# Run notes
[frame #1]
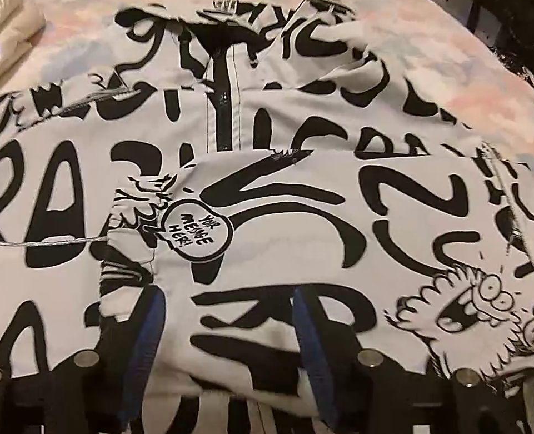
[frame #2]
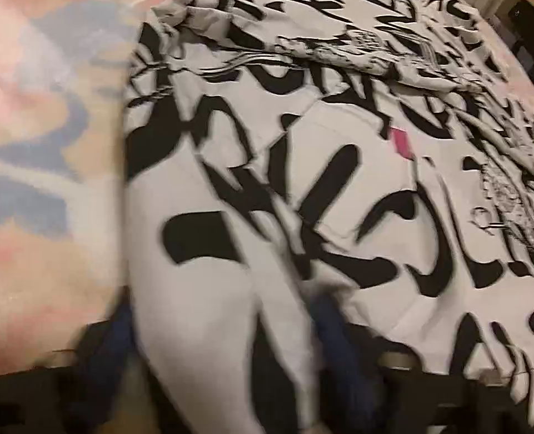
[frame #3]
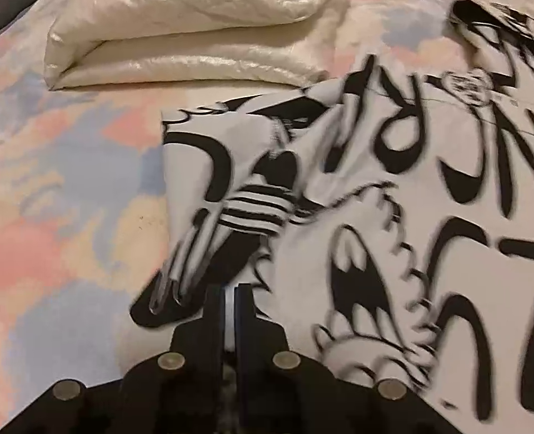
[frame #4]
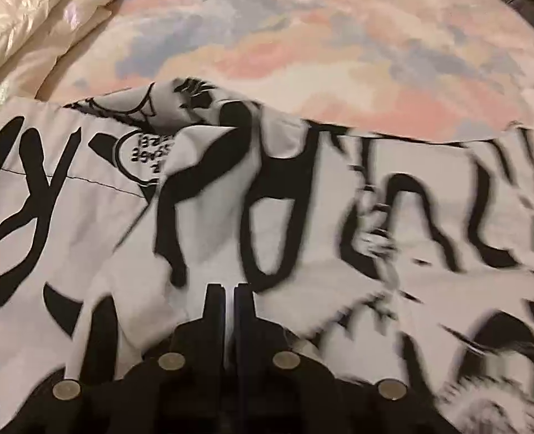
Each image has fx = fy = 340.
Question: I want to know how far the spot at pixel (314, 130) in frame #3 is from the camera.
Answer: Its depth is about 0.232 m.

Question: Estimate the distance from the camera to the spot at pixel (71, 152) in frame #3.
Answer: Looks like 0.254 m.

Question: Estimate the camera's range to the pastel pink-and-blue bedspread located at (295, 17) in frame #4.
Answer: Roughly 0.341 m from the viewpoint.

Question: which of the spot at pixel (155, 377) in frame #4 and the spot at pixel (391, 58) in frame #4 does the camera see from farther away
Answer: The more distant is the spot at pixel (391, 58) in frame #4.

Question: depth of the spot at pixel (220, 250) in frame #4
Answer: Approximately 0.139 m.

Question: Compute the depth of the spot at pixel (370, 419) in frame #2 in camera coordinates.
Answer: Close to 0.071 m.

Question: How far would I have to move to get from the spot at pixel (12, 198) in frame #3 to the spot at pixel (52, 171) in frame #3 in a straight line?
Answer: Best guess: 0.043 m.

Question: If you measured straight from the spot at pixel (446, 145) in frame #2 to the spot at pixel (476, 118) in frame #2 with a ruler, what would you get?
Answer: It comes to 0.122 m.

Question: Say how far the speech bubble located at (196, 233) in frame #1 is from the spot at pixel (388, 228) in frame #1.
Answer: Close to 0.139 m.

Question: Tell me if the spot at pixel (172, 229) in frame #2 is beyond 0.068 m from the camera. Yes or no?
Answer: Yes

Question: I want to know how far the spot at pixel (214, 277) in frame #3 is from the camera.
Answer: I'd say 0.161 m.

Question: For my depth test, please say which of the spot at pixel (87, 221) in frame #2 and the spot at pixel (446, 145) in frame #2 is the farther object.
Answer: That would be the spot at pixel (446, 145) in frame #2.

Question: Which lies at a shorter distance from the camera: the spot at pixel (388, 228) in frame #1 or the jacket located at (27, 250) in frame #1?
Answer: The jacket located at (27, 250) in frame #1, it seems.

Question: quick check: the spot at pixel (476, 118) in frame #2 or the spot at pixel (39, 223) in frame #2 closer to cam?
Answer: The spot at pixel (39, 223) in frame #2 is nearer the lens.

